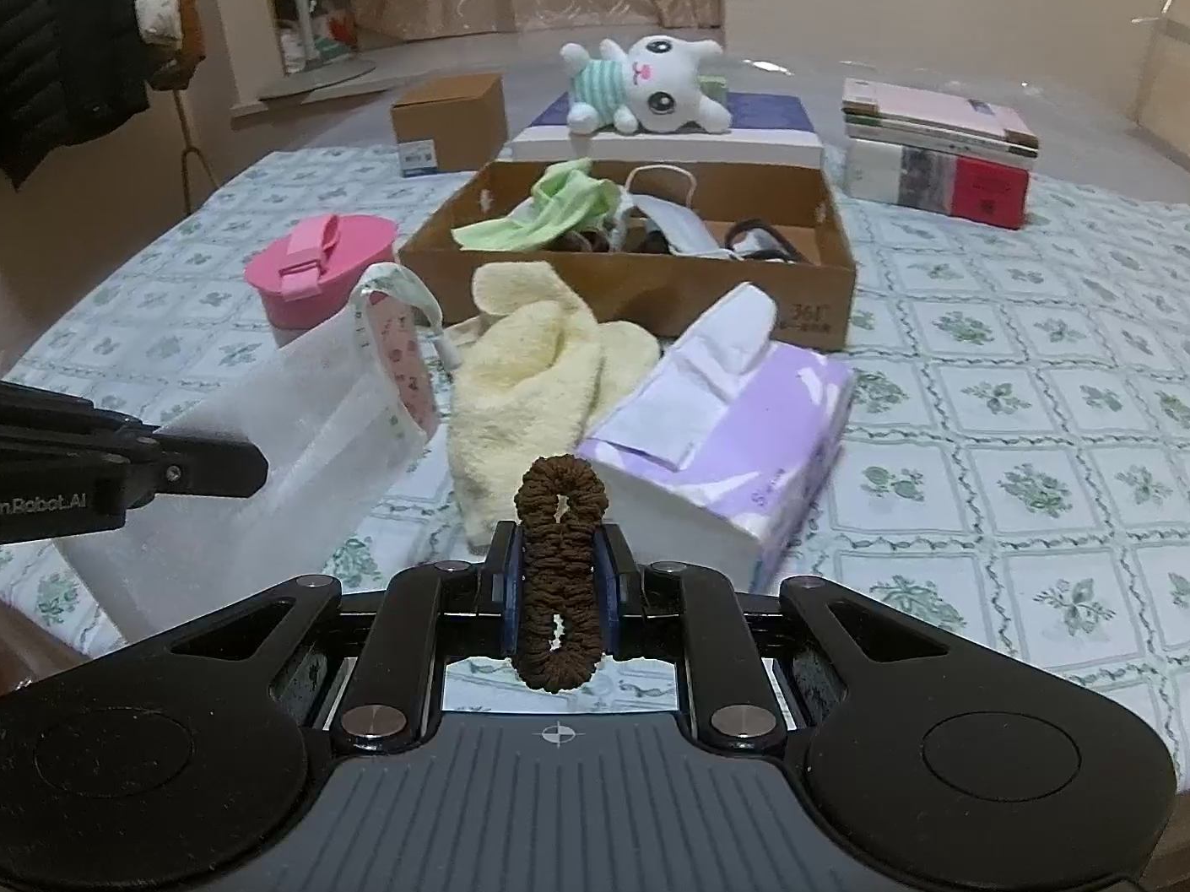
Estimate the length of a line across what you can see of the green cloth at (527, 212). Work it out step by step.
True span ≈ 14.2 cm
Opposite edges: (454, 238), (614, 182)
Apparent span = √((614 - 454)² + (238 - 182)²) = 170 px
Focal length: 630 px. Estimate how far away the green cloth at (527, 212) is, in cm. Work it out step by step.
Distance from the camera = focal length · true span / apparent span = 630 · 14.2 / 170 = 52.6 cm
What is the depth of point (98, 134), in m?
0.953
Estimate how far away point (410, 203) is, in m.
0.719
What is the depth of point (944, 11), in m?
1.096
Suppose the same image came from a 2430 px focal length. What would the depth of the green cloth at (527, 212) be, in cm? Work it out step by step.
Distance from the camera = focal length · true span / apparent span = 2430 · 14.2 / 170 = 203.0 cm
